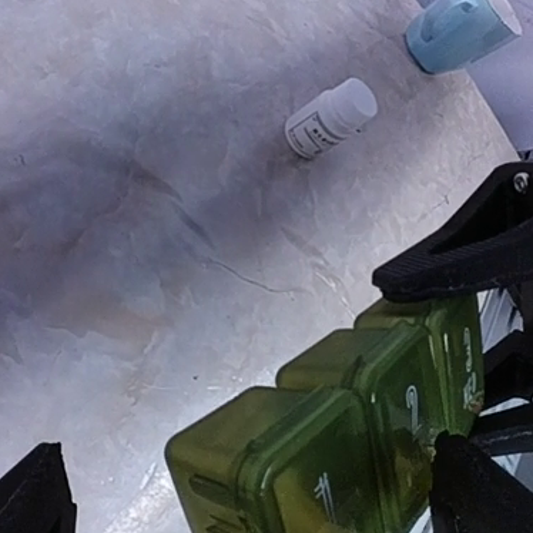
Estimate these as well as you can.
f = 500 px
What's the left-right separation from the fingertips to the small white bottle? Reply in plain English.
6.1 cm right or so.

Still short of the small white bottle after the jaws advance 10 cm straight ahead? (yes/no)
yes

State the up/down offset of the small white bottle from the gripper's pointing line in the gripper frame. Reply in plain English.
Jog 1.6 cm up.

